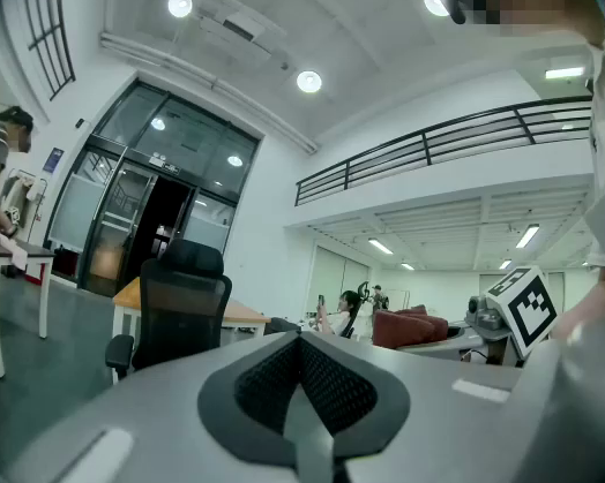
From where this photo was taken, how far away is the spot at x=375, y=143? 305 cm.
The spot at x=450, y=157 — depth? 190 cm.
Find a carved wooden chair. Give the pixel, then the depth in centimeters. No carved wooden chair in this image.
